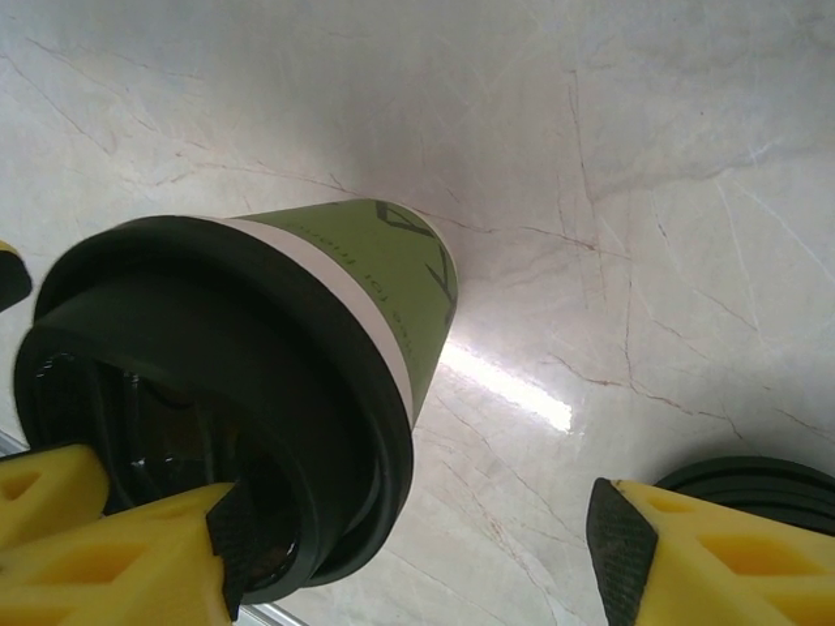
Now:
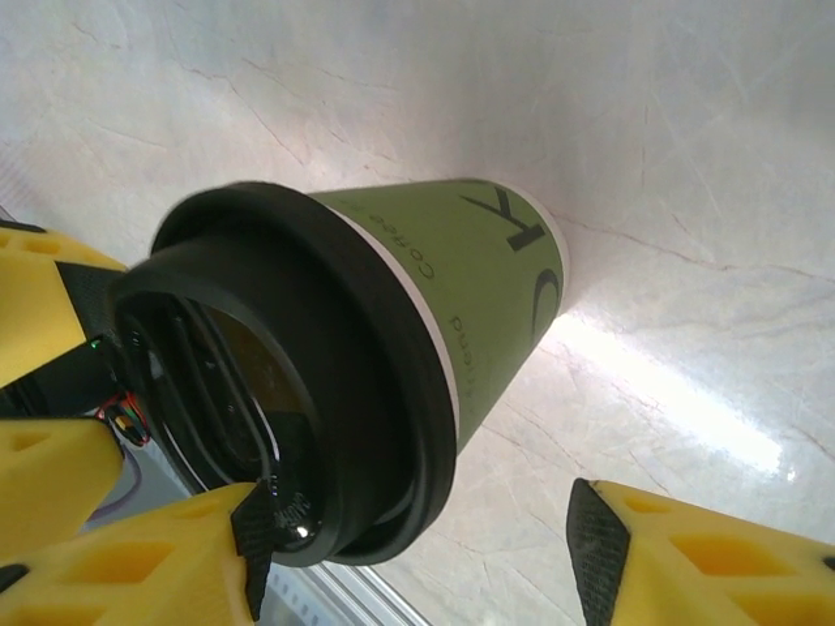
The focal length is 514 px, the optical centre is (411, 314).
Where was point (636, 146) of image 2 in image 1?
[415, 133]
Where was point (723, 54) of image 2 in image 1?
[470, 61]
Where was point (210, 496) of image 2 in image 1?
on the gripper
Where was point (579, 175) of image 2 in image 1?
[374, 158]
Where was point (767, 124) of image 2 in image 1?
[505, 116]
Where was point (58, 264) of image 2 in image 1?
out of view
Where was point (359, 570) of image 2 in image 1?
hidden
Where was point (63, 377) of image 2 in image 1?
out of view
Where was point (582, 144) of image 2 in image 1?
[373, 131]
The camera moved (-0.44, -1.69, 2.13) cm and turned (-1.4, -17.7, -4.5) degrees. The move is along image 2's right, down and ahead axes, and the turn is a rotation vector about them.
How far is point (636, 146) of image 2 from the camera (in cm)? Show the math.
Match in image 1: (415, 133)
Lens distortion: small
Without the rotation = (415, 133) rotated by (1.4, 17.7, 4.5) degrees = (596, 115)
Disparity in x = 596 - 636 = -40 px
Pixels from centre = 596 - 411 = 185 px
Depth = (focal length * move right - pixels from centre * move ahead) / disparity = (514 * (-0.44) - 185 * 2.13) / (-40) = (-226.16 - 394.05) / (-40) = -620.21 / (-40) = 15.5 cm
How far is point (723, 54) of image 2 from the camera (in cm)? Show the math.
Match in image 1: (470, 61)
Lens distortion: small
Without the rotation = (470, 61) rotated by (1.4, 17.7, 4.5) degrees = (668, 32)
Disparity in x = 668 - 723 = -55 px
Pixels from centre = 668 - 411 = 257 px
Depth = (focal length * move right - pixels from centre * move ahead) / disparity = (514 * (-0.44) - 257 * 2.13) / (-55) = (-226.16 - 547.41) / (-55) = -773.57 / (-55) = 14.1 cm
